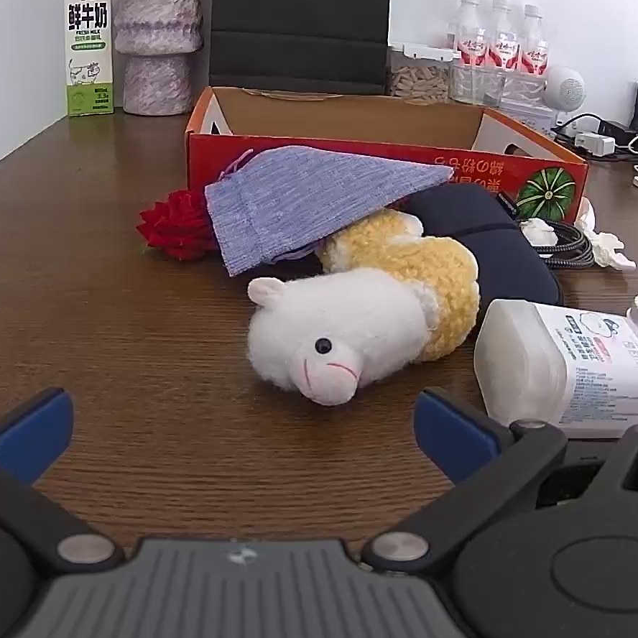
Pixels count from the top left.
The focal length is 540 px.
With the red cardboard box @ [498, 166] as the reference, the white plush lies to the left in the picture.
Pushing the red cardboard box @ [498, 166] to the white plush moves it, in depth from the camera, closer
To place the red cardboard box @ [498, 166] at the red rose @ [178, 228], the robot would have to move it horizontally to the left in the image.
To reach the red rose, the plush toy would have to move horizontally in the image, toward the left.
